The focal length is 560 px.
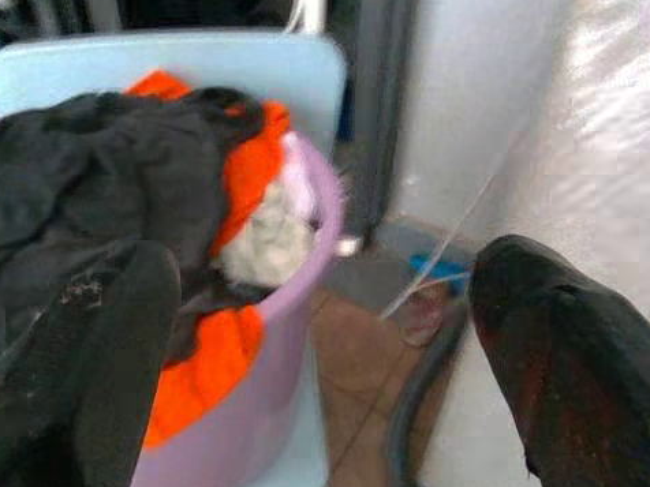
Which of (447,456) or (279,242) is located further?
(447,456)

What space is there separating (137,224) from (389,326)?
783mm

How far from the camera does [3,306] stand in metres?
0.30

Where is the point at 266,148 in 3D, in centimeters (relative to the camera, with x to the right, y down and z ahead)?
(-4.9, -8.0, 46.2)

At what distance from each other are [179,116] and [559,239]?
0.29 meters

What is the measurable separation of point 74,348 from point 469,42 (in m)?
0.95

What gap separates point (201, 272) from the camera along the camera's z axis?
1.194 feet

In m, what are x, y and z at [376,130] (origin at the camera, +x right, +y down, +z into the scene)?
(0.093, -0.210, 1.029)

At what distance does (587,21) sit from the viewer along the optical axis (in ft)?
1.04

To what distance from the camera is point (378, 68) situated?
953 millimetres

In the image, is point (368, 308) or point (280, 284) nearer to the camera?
point (280, 284)

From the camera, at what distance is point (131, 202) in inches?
14.13

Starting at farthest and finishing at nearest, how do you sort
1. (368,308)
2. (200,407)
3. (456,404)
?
(368,308) → (456,404) → (200,407)

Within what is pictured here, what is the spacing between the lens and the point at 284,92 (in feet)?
1.79

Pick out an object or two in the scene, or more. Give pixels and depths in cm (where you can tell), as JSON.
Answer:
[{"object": "lilac basket", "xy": [264, 416]}, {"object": "clothes", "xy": [100, 199], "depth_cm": 35.1}]

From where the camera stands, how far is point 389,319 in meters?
1.09

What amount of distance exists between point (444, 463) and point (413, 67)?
0.64m

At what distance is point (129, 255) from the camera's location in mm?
82
